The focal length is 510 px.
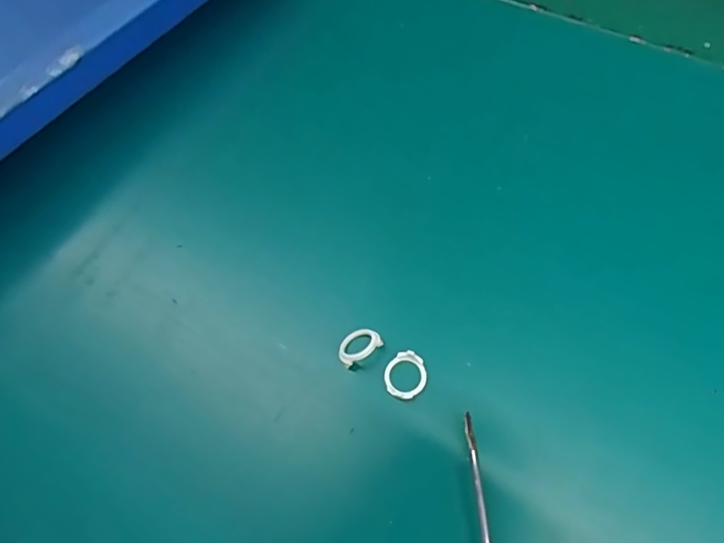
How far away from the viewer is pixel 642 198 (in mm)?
260

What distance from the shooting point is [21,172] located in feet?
0.801

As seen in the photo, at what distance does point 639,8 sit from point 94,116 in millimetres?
265

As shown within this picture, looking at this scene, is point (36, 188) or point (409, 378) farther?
point (36, 188)

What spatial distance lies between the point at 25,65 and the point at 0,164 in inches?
2.10

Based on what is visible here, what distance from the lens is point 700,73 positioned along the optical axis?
0.222 metres

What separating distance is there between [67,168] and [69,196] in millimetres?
14

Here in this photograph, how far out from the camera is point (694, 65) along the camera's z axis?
22.2cm

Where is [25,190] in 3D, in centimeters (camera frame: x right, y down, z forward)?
(-15.9, -3.8, 24.2)

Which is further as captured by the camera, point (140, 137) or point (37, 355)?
point (140, 137)

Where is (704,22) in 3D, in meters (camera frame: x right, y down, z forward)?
(0.153, -0.111, 0.228)

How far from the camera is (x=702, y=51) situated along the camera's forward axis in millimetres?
221

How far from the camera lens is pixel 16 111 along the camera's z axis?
0.212 metres

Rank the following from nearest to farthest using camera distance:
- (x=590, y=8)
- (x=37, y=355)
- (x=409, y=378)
(x=409, y=378) → (x=37, y=355) → (x=590, y=8)

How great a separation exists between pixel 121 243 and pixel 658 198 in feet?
0.832

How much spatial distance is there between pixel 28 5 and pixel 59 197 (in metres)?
0.083

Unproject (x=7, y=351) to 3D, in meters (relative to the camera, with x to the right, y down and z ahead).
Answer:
(-0.149, 0.034, 0.215)

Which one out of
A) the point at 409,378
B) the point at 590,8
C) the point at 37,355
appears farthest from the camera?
the point at 590,8

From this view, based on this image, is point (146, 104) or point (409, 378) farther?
point (146, 104)

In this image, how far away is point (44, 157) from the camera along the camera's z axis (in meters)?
0.248

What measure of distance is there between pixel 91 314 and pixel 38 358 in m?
0.035

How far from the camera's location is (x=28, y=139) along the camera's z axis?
0.798ft

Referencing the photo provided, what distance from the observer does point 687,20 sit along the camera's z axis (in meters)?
0.230
